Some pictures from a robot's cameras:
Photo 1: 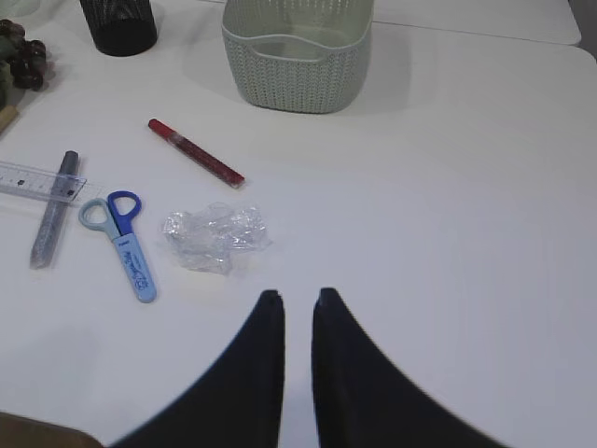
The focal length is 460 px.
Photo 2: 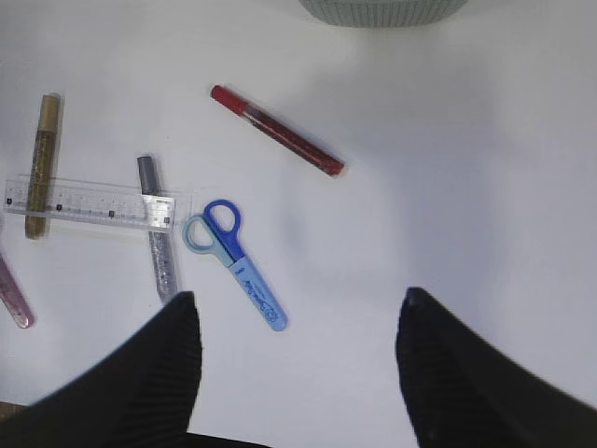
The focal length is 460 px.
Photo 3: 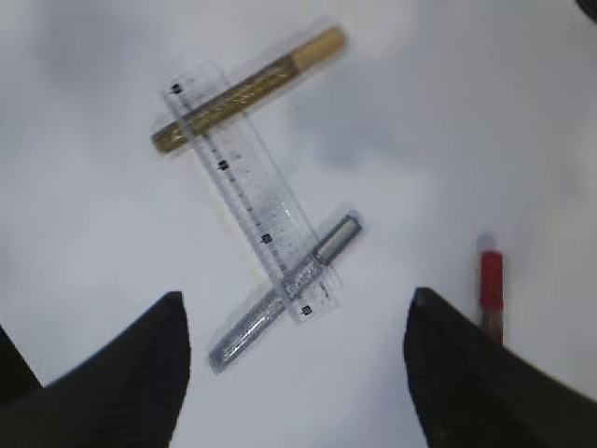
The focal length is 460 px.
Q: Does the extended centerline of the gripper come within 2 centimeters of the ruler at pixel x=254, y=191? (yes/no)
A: No
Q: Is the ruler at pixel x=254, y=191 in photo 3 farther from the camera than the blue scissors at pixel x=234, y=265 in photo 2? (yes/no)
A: No
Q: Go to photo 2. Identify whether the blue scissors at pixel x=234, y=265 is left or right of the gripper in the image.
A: left
